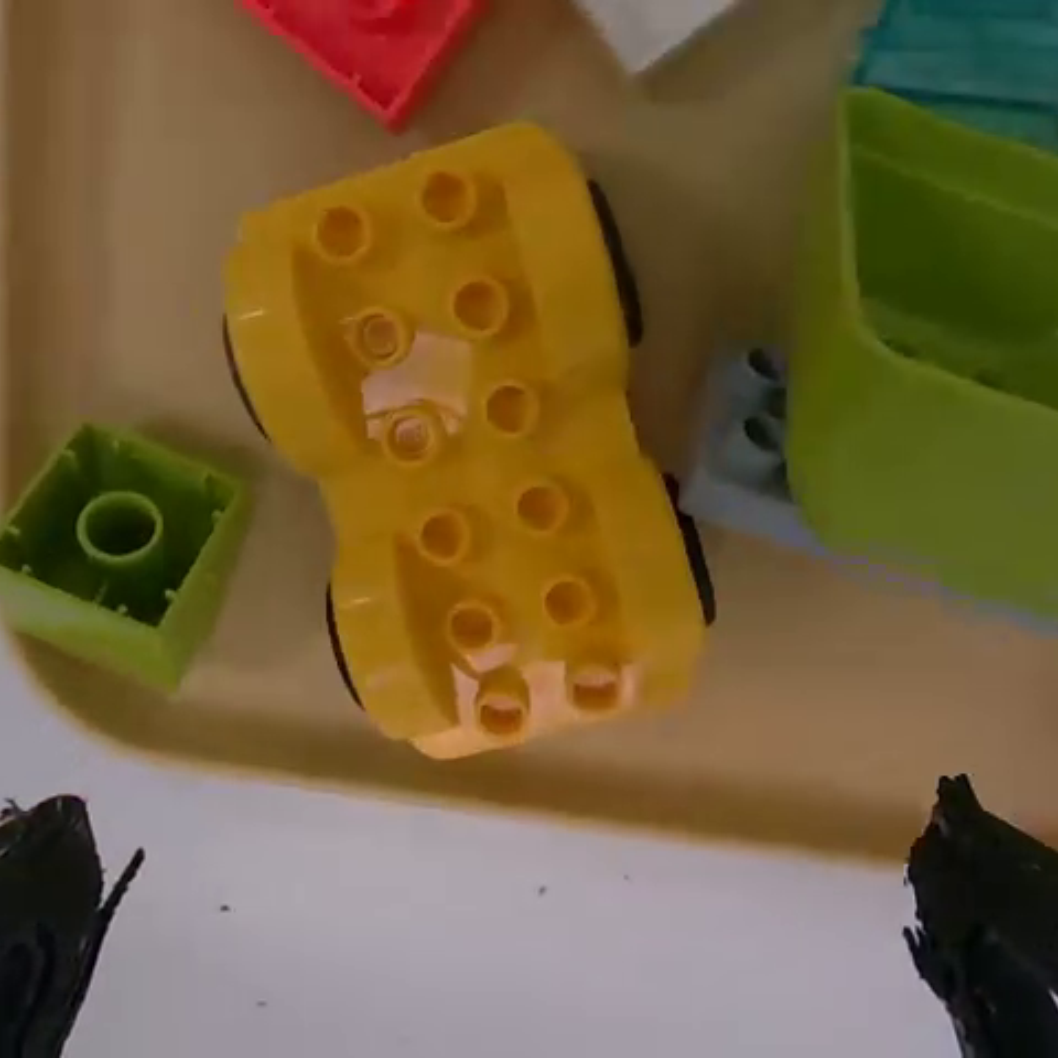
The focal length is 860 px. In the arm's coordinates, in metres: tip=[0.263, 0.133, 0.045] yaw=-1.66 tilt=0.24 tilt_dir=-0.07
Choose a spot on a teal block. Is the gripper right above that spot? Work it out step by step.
Teal block: pixel (984, 56)
Spot straight below the gripper: (504, 704)
Gap right in the picture ~ 0.076 m
Gap up in the picture ~ 0.097 m
Picture right, in the arm's axes = (cos(yaw), sin(yaw)) = (cos(-1.66), sin(-1.66)) = (-0.089, -0.996)
Picture up, in the arm's axes = (-sin(yaw), cos(yaw)) = (0.996, -0.089)
Move = gap right * picture right + gap up * picture up = 0.076 * (-0.089, -0.996) + 0.097 * (0.996, -0.089) = (0.090, -0.084) m
Target = tip + move = (0.263, 0.133) + (0.090, -0.084) = (0.353, 0.049) m
Distance to move = sqrt(0.090**2 + (-0.084)**2) = 0.123 m
Lined up (within 0.02 m)? 0.123 >= 0.02, so no
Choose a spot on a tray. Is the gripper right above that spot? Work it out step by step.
Tray: pixel (812, 717)
Spot straight below the gripper: (504, 704)
Gap right in the picture ~ 0.062 m
Gap up in the picture ~ -0.020 m
Picture right, in the arm's axes = (cos(yaw), sin(yaw)) = (cos(-1.66), sin(-1.66)) = (-0.089, -0.996)
Picture up, in the arm's axes = (-sin(yaw), cos(yaw)) = (0.996, -0.089)
Move = gap right * picture right + gap up * picture up = 0.062 * (-0.089, -0.996) + (-0.020) * (0.996, -0.089) = (-0.025, -0.060) m
Target = tip + move = (0.263, 0.133) + (-0.025, -0.060) = (0.238, 0.073) m
Distance to move = sqrt((-0.025)**2 + (-0.060)**2) = 0.065 m
Lined up (within 0.02 m)? 0.065 >= 0.02, so no
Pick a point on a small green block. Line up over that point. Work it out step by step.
Small green block: pixel (120, 554)
Spot straight below the gripper: (504, 704)
Gap right in the picture ~ -0.069 m
Gap up in the picture ~ 0.018 m
Picture right, in the arm's axes = (cos(yaw), sin(yaw)) = (cos(-1.66), sin(-1.66)) = (-0.089, -0.996)
Picture up, in the arm's axes = (-sin(yaw), cos(yaw)) = (0.996, -0.089)
Move = gap right * picture right + gap up * picture up = -0.069 * (-0.089, -0.996) + 0.018 * (0.996, -0.089) = (0.024, 0.067) m
Target = tip + move = (0.263, 0.133) + (0.024, 0.067) = (0.287, 0.200) m
Distance to move = sqrt(0.024**2 + 0.067**2) = 0.071 m
Already lined up (within 0.02 m)? 0.071 >= 0.02, so no
